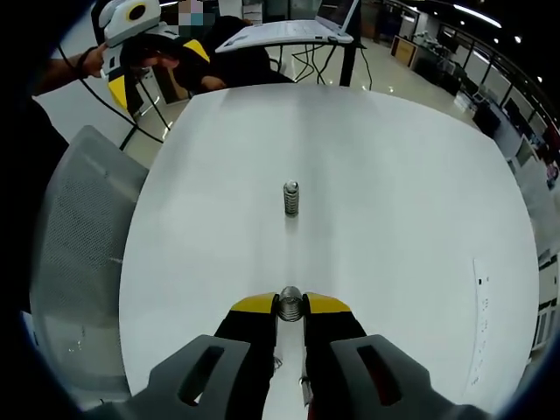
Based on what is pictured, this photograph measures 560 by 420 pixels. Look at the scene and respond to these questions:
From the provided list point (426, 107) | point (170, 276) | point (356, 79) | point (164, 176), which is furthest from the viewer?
point (356, 79)

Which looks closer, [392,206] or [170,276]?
[170,276]

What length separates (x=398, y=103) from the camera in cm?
35.8

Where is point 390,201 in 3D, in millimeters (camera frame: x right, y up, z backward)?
(145, 18, -232)

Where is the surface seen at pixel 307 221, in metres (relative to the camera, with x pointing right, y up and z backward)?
(0.024, -0.009, -0.221)

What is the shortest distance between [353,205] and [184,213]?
0.228 metres

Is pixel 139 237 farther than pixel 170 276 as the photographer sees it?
Yes

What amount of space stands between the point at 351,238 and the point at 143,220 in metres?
0.299

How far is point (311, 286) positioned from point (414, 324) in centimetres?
14.6

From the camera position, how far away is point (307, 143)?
0.278m

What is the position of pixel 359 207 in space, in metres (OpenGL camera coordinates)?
(0.093, 0.008, -0.228)

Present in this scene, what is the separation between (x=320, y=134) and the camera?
288mm

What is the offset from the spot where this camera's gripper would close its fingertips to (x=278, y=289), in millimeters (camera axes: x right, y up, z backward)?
(-13, -19, -62)

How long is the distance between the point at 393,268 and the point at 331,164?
0.168 m

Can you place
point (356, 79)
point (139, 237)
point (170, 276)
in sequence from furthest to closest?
point (356, 79) → point (139, 237) → point (170, 276)

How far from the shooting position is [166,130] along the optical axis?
5.099ft

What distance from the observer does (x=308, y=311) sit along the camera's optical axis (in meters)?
0.088

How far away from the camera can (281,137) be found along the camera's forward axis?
28.4cm

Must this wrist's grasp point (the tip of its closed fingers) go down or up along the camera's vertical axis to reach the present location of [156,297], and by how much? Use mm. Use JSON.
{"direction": "down", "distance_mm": 45}

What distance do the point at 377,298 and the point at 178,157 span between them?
1.205 feet

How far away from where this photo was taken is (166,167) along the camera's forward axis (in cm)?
26.6

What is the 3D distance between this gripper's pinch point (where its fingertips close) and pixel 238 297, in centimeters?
8.7

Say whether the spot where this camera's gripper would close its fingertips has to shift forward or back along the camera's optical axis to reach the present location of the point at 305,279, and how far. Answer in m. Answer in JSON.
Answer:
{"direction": "forward", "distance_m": 0.066}

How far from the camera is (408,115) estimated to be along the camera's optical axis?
335 mm

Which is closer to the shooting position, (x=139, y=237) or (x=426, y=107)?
(x=139, y=237)

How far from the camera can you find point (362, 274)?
0.630 ft

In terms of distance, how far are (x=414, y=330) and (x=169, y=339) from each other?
304mm
